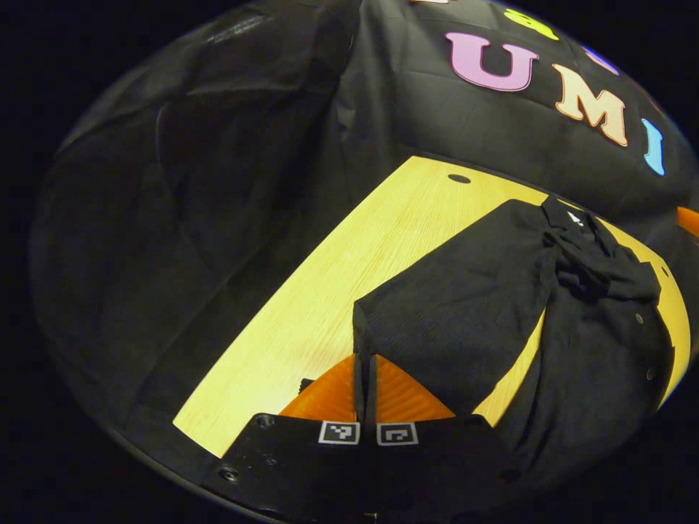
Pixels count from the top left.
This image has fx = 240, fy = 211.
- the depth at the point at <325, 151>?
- Somewhere near 64 cm.
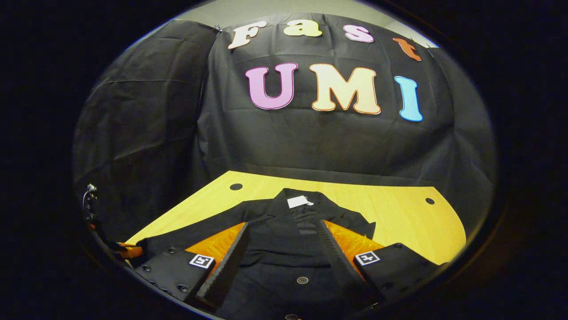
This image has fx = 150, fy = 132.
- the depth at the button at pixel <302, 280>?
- Somewhere near 19 cm.
